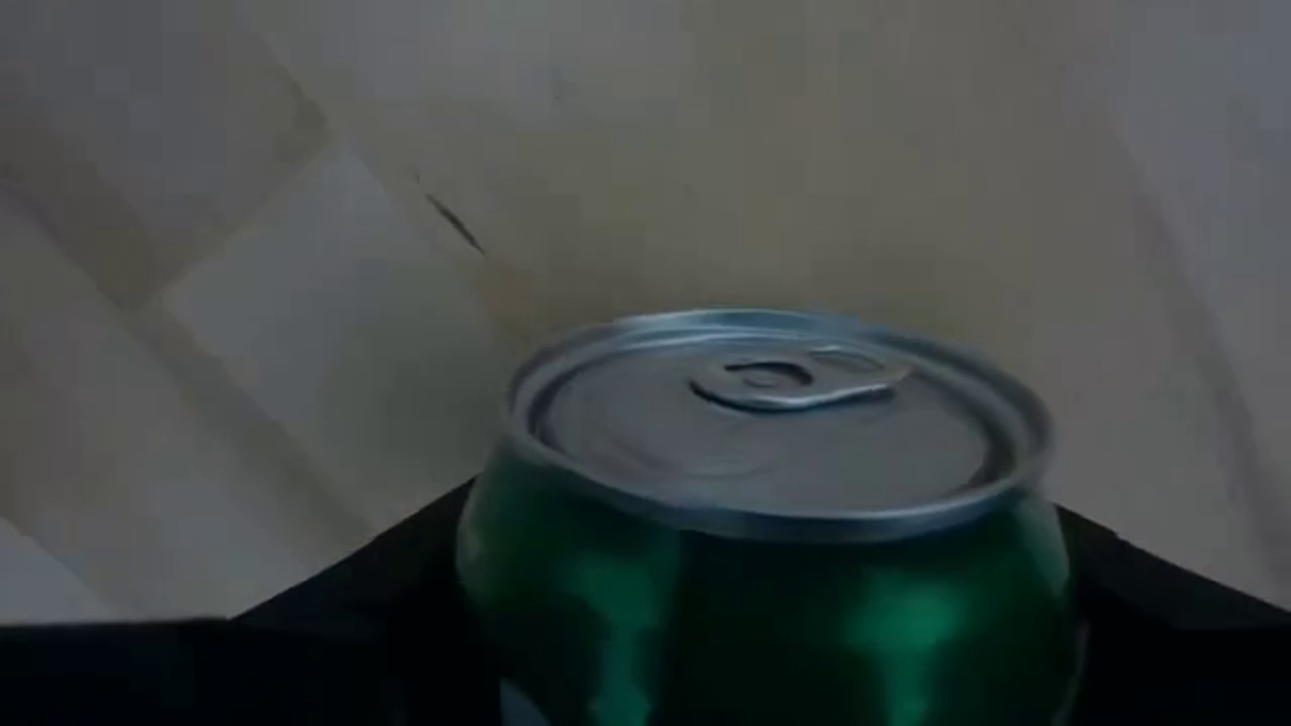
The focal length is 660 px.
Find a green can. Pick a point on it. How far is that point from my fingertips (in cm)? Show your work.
Where the fingertips would meet: at (717, 480), depth ≈ 10.9 cm
Green can: at (759, 537), depth ≈ 6.2 cm
Ahead = object depth - fingertip depth = 6.2 - 10.9 = -4.7 cm
Right of the fingertips ≈ -0.1 cm
Down from the fingertips ≈ -0.3 cm
Distance = √(ahead² + right² + down²) = √((-4.7)² + (-0.1)² + (-0.3)²) = 4.7 cm
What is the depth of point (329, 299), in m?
0.104
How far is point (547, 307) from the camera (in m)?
0.104
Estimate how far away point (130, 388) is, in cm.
10.9
